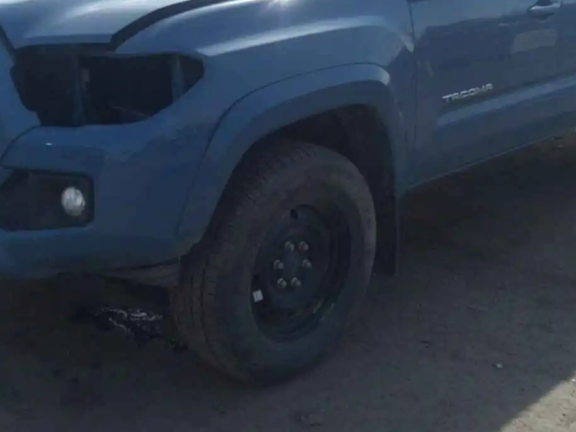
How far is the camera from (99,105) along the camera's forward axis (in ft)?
10.2

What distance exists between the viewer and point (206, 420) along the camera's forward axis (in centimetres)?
353

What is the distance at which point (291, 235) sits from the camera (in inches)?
143

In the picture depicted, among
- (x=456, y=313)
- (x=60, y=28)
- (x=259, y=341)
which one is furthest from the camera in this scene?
(x=456, y=313)

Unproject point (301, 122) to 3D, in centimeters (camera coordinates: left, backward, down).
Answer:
(-5, -366, -36)

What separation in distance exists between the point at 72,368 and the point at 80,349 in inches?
6.3

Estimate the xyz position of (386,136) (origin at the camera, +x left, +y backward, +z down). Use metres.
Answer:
(-0.39, -3.85, -0.32)

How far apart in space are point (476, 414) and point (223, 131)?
4.67ft

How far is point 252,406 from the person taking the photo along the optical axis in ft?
11.9

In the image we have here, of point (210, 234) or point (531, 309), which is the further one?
point (531, 309)

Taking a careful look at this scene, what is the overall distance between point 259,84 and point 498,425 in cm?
149

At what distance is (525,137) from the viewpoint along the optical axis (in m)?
4.86

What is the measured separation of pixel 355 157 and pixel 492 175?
286 cm

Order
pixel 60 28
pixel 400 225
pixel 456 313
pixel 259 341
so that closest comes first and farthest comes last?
pixel 60 28 → pixel 259 341 → pixel 456 313 → pixel 400 225

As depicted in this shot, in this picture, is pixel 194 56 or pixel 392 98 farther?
pixel 392 98

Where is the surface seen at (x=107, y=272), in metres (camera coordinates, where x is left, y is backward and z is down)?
(0.61, -3.25, 0.19)

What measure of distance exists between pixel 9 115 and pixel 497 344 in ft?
7.50

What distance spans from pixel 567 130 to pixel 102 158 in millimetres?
3129

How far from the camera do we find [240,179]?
3.38 metres

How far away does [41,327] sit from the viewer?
4151 mm

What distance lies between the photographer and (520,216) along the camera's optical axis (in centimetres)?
575

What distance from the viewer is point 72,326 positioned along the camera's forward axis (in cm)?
416

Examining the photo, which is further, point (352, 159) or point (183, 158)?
point (352, 159)
